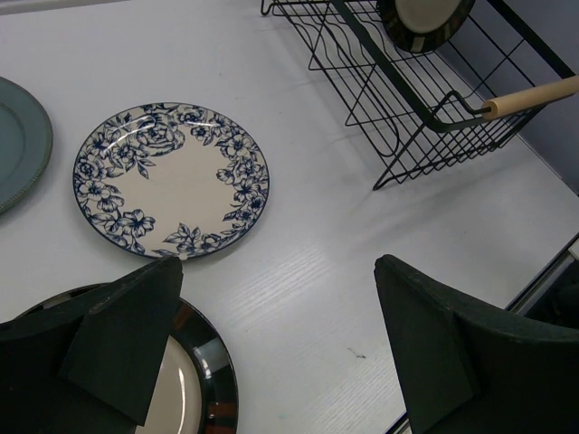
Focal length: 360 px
Operator: Is the flowered plate at (x=172, y=178) less or more of a hazard to an arm working on the left side of the view than to one on the right?
Robot: more
Operator: Hit the flowered plate at (x=172, y=178) from its right side, as seen in the image: would it move toward the picture's middle?
Robot: no
